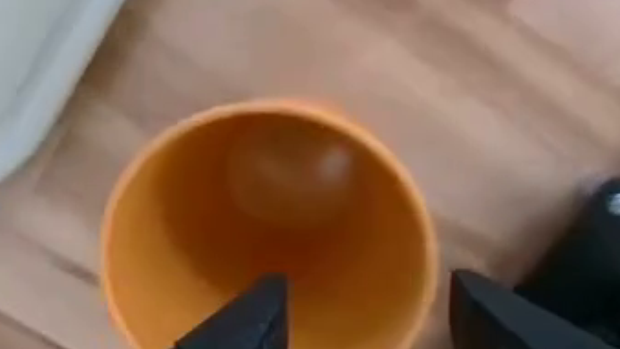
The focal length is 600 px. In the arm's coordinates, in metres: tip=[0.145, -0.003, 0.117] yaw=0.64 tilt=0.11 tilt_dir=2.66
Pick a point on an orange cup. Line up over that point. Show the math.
Orange cup: pixel (266, 190)
Spot straight below the gripper: (363, 158)
Gap right in the picture ≈ -0.039 m
Gap up in the picture ≈ -0.015 m
Picture right, in the arm's axes = (cos(yaw), sin(yaw)) = (cos(0.64), sin(0.64)) = (0.802, 0.597)
Picture up, in the arm's axes = (-sin(yaw), cos(yaw)) = (-0.597, 0.802)
Move = gap right × picture right + gap up × picture up = -0.039 × (0.802, 0.597) + (-0.015) × (-0.597, 0.802) = (-0.022, -0.035) m
Target = tip + move = (0.145, -0.003) + (-0.022, -0.035) = (0.123, -0.038) m
Length of the move = √((-0.022)² + (-0.035)²) = 0.041 m
Lined up before moving (within 0.02 m)? 0.041 ≥ 0.02, so no
